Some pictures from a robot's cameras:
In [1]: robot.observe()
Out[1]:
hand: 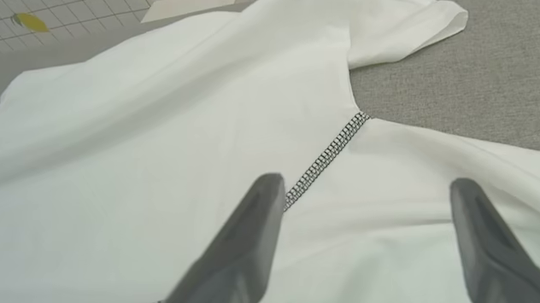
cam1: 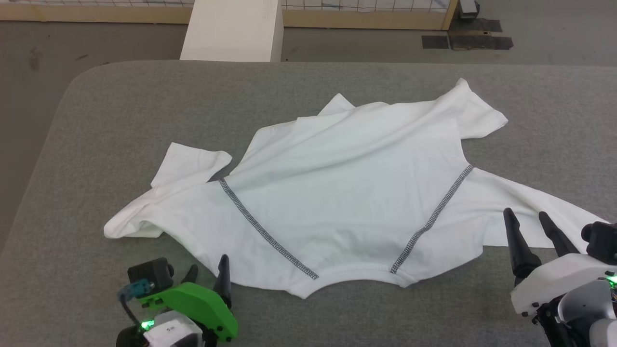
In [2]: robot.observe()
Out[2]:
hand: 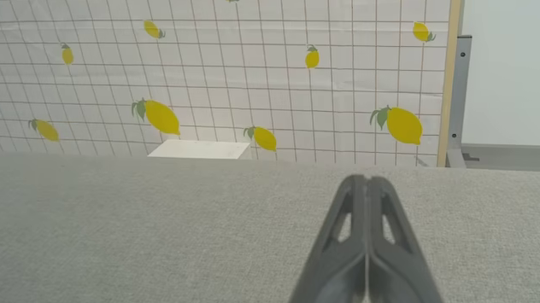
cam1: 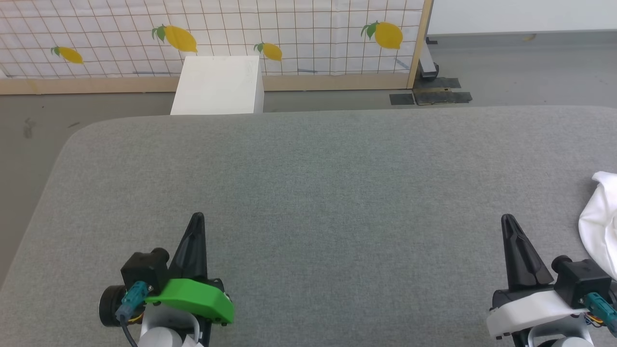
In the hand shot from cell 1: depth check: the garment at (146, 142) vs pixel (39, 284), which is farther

The garment at (146, 142).

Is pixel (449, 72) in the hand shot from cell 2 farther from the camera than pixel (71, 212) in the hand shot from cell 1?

Yes.

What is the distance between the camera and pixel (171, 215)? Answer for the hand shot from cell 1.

247 millimeters.

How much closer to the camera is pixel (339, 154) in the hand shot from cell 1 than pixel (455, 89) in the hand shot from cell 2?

721 millimeters.

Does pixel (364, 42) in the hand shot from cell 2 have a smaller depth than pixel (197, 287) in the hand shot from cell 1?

No.

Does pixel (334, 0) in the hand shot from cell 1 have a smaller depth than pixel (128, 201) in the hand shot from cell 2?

Yes.

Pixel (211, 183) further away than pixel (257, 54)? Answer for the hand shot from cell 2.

No.

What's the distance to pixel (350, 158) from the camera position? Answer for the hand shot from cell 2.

992 millimeters.

